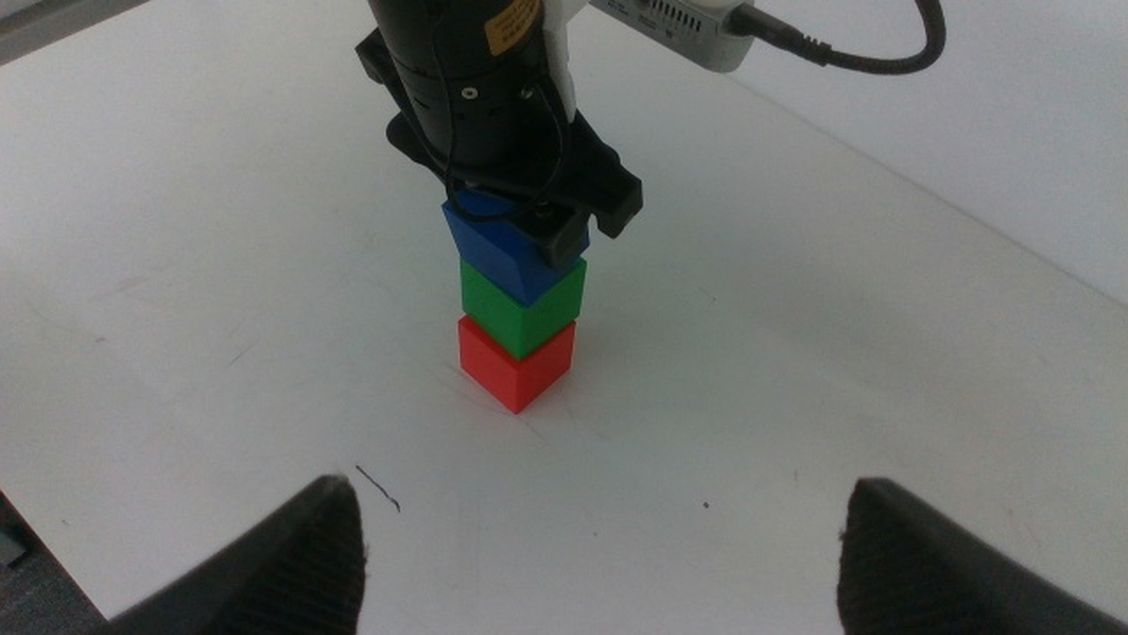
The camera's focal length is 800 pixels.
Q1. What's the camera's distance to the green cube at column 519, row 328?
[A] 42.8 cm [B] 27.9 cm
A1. A

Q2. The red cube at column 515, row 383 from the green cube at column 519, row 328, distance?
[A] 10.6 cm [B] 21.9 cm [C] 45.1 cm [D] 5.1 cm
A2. D

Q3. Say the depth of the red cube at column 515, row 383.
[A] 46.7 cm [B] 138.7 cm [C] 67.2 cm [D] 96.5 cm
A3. A

